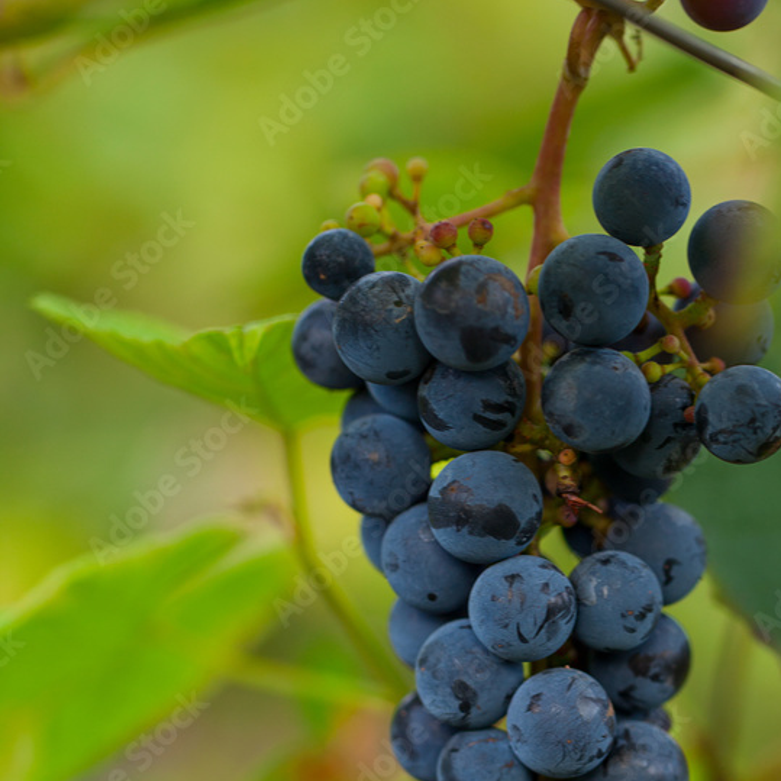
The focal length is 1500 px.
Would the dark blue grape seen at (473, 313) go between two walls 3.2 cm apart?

yes

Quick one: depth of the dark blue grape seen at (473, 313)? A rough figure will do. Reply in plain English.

Its depth is about 19 cm.

